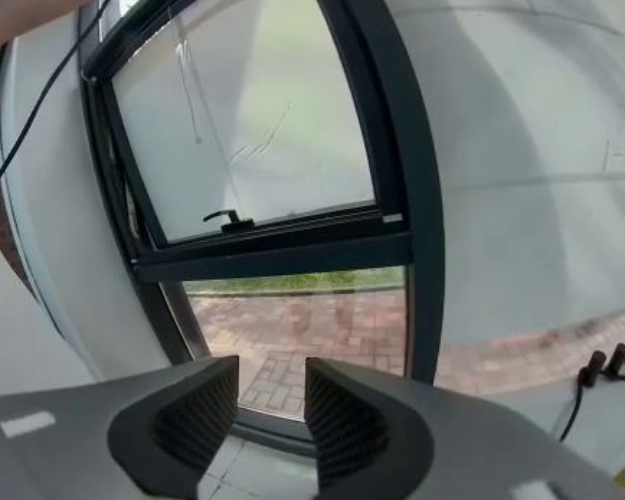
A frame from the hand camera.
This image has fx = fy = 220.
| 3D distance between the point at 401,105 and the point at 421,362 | 48.9 cm |
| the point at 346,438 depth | 6.8 cm |
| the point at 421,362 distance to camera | 43.4 cm |
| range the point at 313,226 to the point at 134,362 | 81.1 cm |
